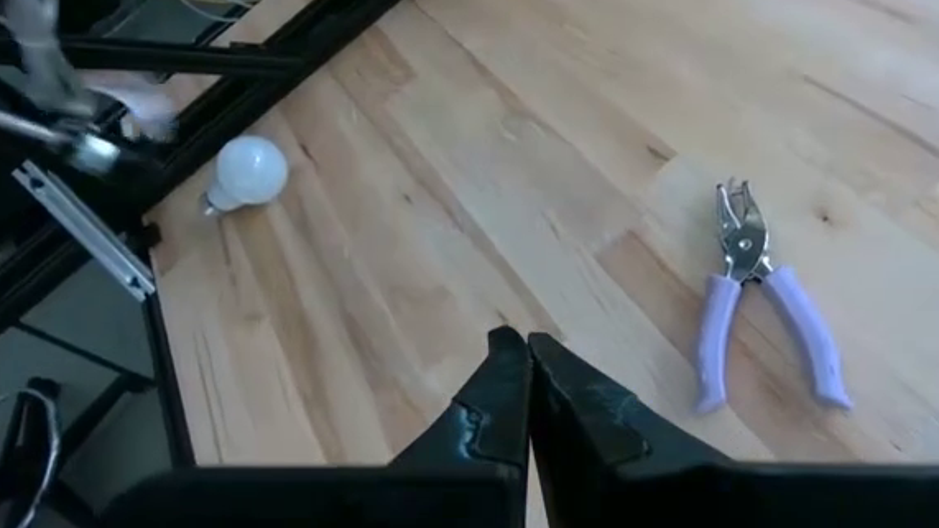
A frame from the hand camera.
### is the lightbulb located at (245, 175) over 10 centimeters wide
No

